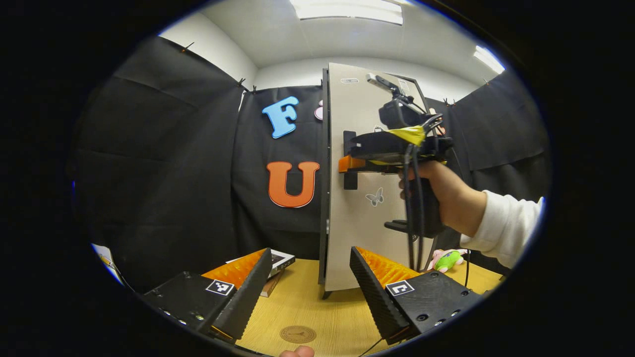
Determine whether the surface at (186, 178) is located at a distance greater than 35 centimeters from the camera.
yes
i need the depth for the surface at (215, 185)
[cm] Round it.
76
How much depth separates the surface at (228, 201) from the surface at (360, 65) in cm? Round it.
48
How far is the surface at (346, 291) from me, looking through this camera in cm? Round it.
46
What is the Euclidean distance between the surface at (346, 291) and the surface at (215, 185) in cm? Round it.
87
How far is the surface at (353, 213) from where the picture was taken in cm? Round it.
39
